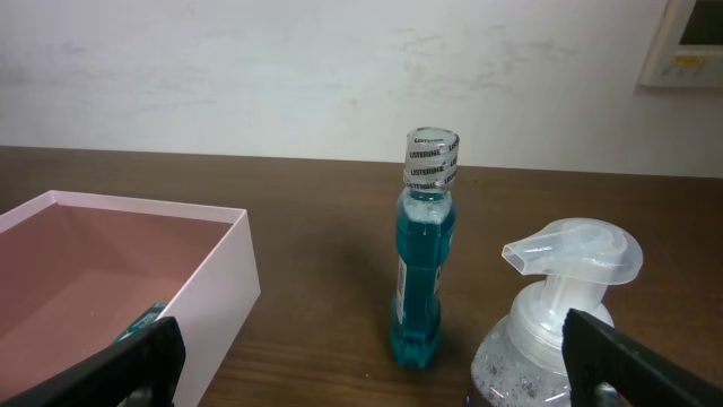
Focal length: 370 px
### From the viewpoint of someone standing in front of the camera but facing toward the lens, on which side, right or left, does the blue mouthwash bottle at (425,204) sit relative to the small bottle at (581,250)?
1) left
2) right
2

### If we keep only the pixel columns to the right of the small bottle at (581,250)'s center, is the blue mouthwash bottle at (425,204)'s center kept?
1) no
2) yes
1

